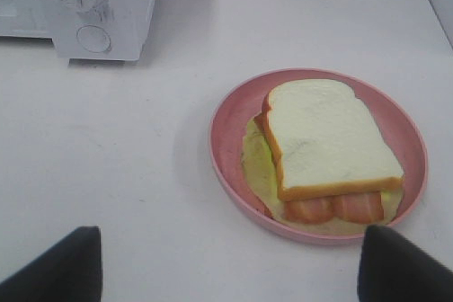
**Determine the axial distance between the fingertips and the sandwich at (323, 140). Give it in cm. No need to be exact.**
27 centimeters

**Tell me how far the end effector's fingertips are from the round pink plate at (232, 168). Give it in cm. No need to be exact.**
31 centimeters

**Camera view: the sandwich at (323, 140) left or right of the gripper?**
right

